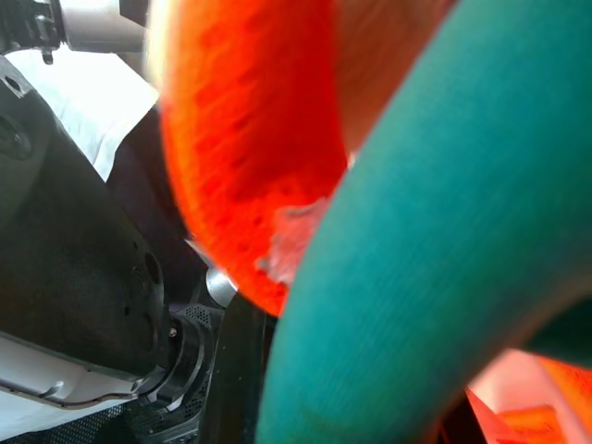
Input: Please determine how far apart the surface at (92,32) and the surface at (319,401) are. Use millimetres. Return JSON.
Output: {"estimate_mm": 338}
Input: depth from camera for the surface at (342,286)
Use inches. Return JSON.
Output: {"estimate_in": 2.0}
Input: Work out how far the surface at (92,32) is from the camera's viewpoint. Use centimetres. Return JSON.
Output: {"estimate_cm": 28.9}
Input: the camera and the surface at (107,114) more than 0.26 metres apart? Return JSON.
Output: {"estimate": true}
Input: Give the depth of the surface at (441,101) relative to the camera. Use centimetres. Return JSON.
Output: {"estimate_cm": 4.6}
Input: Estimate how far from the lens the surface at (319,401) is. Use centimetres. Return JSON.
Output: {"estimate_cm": 5.2}
